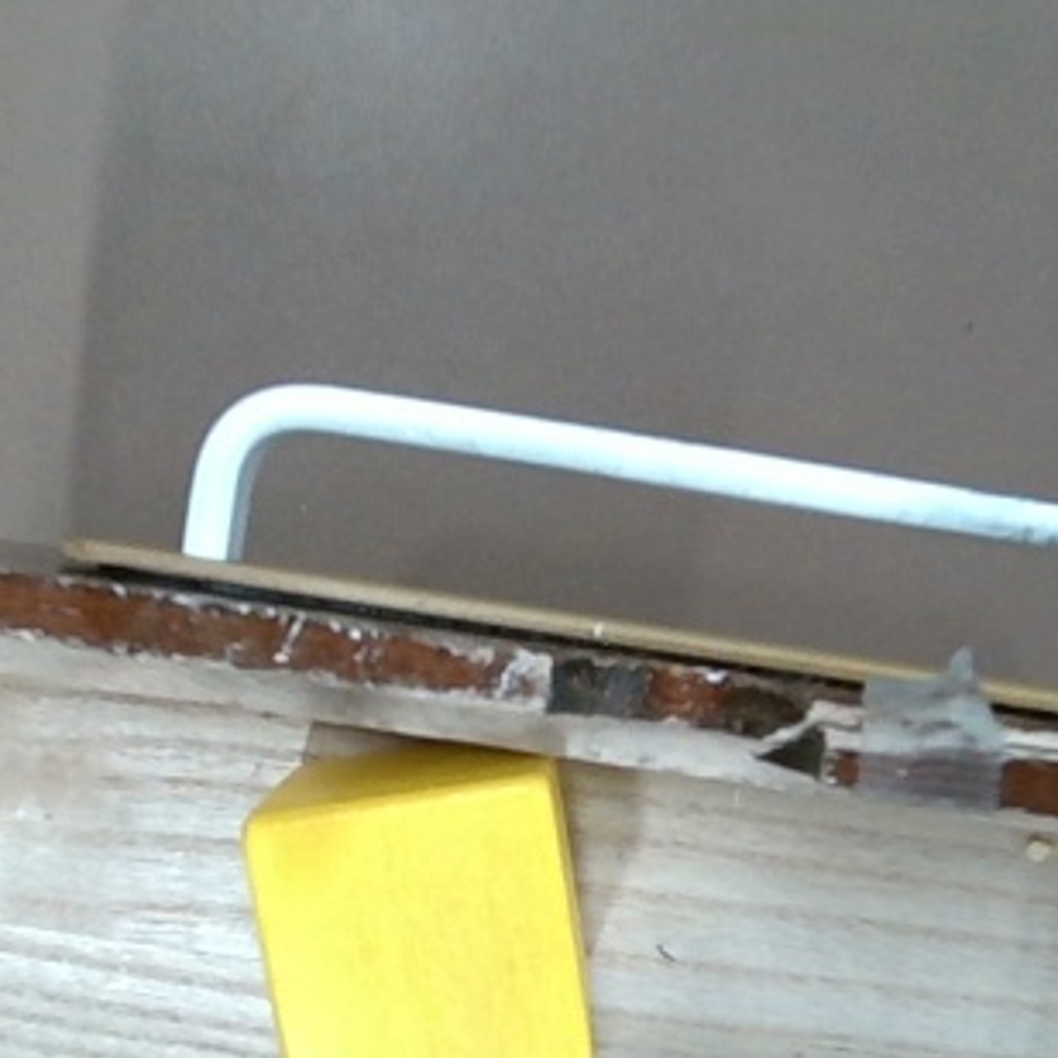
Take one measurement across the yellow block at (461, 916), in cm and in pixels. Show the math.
True span ≈ 4.8 cm
Endpoints: (262, 945), (571, 901)
Span in pixels = √((571 − 262)² + (945 − 901)²) = 312 px
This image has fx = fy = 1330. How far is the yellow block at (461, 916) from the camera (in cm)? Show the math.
Distance from the camera = focal length × true span ÷ span in pixels = 1330 × 4.8 ÷ 312 = 20.5 cm
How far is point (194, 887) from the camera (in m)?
0.26
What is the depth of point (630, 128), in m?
0.34
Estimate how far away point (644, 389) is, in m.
0.36
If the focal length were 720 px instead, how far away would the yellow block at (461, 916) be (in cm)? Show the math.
Distance from the camera = focal length × true span ÷ span in pixels = 720 × 4.8 ÷ 312 = 11.1 cm
